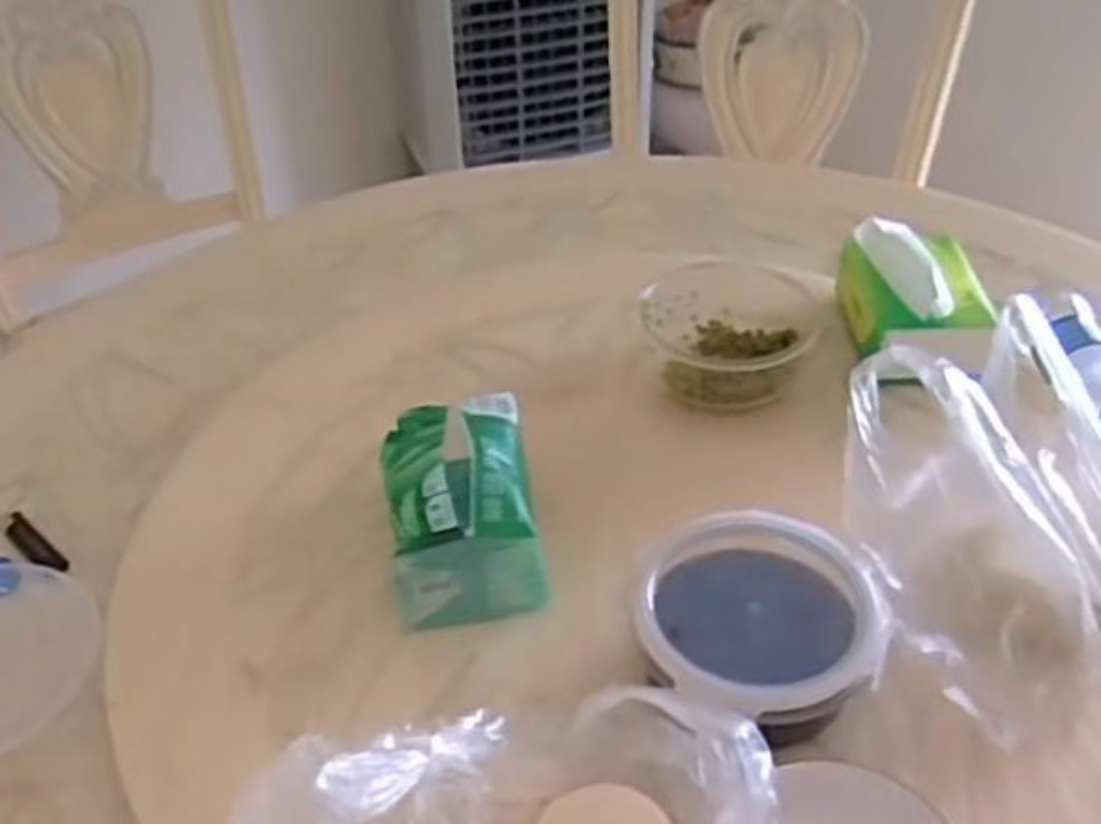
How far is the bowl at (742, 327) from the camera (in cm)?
92.6
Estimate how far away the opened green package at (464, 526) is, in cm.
77.3
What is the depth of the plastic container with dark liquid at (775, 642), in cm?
68.1
